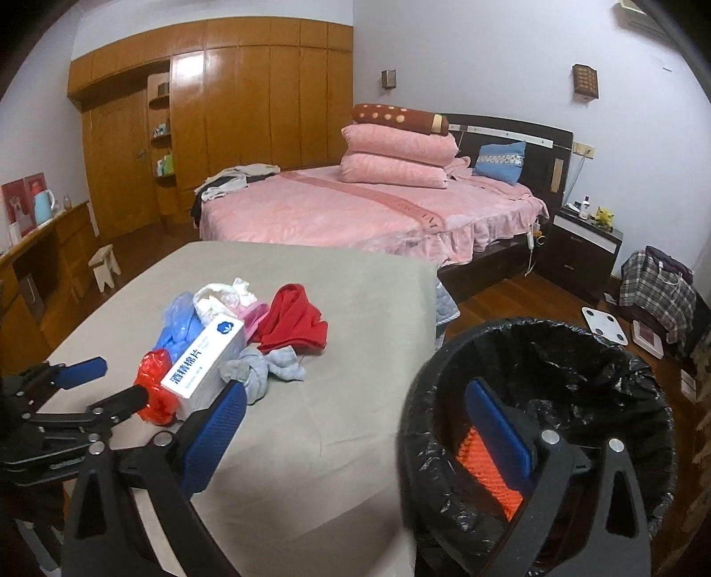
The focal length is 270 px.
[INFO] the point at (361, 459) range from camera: 192 millimeters
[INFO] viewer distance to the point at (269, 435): 207 millimeters
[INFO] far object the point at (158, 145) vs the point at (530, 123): the point at (158, 145)
